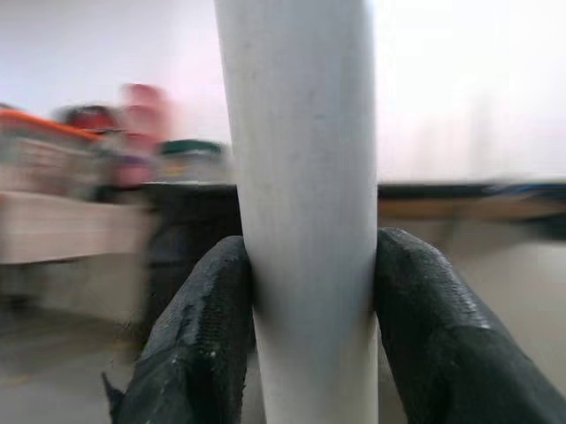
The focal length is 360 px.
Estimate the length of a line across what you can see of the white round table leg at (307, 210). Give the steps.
Physical size ≈ 3.2 cm
Edge pixels: (242, 214), (376, 207)
Size in the image = √((376 − 242)² + (214 − 207)²) = 134 px
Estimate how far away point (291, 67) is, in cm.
7.1
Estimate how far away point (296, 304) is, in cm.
8.4
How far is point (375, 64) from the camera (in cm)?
7.8
